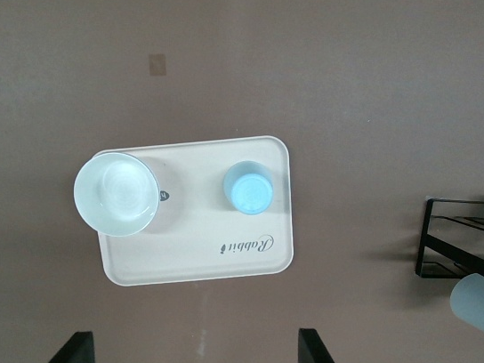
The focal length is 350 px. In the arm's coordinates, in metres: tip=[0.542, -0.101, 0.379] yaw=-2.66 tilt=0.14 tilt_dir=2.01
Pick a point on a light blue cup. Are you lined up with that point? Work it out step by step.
Light blue cup: at (247, 181)
Where the gripper would land: (214, 191)
Offset right in the picture ≈ 0.046 m
Offset up in the picture ≈ 0.027 m
Picture right, in the arm's axes = (cos(yaw), sin(yaw)) = (cos(-2.66), sin(-2.66)) = (-0.886, -0.463)
Picture up, in the arm's axes = (-sin(yaw), cos(yaw)) = (0.463, -0.886)
Move = offset right × picture right + offset up × picture up = 0.046 × (-0.886, -0.463) + 0.027 × (0.463, -0.886) = (-0.028, -0.045) m
New position = tip + move = (0.542, -0.101) + (-0.028, -0.045) = (0.514, -0.146) m
Length of the move = √((-0.028)² + (-0.045)²) = 0.053 m
Lined up (within 0.02 m)? 0.053 ≥ 0.02, so no
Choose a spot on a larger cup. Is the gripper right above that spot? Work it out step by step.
Larger cup: at (116, 189)
Where the gripper would land: (214, 191)
Offset right in the picture ≈ -0.147 m
Offset up in the picture ≈ 0.010 m
Picture right, in the arm's axes = (cos(yaw), sin(yaw)) = (cos(-2.66), sin(-2.66)) = (-0.886, -0.463)
Picture up, in the arm's axes = (-sin(yaw), cos(yaw)) = (0.463, -0.886)
Move = offset right × picture right + offset up × picture up = -0.147 × (-0.886, -0.463) + 0.010 × (0.463, -0.886) = (0.135, 0.059) m
New position = tip + move = (0.542, -0.101) + (0.135, 0.059) = (0.677, -0.042) m
Length of the move = √(0.135² + 0.059²) = 0.147 m
Lined up (within 0.02 m)? 0.147 ≥ 0.02, so no
